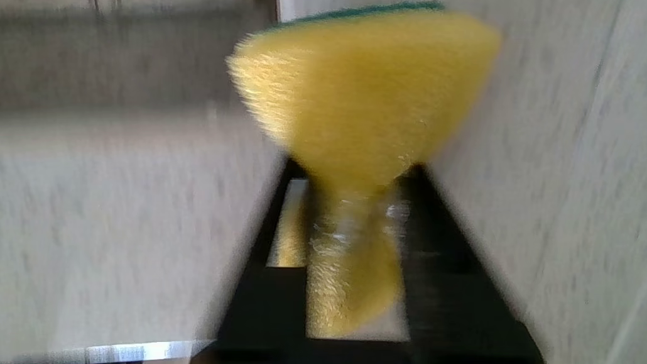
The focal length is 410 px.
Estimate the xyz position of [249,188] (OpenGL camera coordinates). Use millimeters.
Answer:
(-26, -2, -139)

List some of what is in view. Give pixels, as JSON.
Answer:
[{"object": "yellow-and-green sponge", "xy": [363, 96]}]

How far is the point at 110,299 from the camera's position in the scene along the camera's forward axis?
0.158 metres

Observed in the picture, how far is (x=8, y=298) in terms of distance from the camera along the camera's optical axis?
0.154 m

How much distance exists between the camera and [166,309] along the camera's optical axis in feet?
0.535

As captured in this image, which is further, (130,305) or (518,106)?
(130,305)

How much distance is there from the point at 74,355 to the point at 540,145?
0.205m

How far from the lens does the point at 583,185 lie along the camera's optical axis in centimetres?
14.5

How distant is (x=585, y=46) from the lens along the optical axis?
125 millimetres

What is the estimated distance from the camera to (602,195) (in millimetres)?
147

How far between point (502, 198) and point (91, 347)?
17.7 centimetres

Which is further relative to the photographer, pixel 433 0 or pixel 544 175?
pixel 544 175

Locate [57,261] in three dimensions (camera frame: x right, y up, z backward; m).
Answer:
(-0.098, -0.029, -0.147)

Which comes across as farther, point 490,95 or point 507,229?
point 507,229

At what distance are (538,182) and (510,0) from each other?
66 millimetres

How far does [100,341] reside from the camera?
0.553 ft

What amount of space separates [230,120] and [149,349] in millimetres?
111

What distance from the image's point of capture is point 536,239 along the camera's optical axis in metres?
0.161
